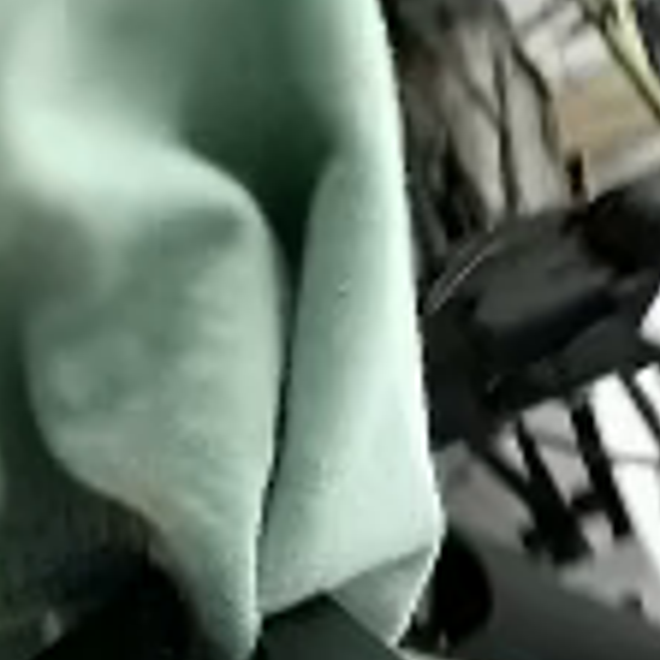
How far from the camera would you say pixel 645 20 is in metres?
2.88

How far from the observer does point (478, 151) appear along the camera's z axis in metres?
3.86

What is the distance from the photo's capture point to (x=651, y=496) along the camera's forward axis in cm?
155.8

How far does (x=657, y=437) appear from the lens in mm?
1651

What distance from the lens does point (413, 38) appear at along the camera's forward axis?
3.82 meters

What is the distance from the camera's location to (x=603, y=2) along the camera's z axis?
8.642 ft
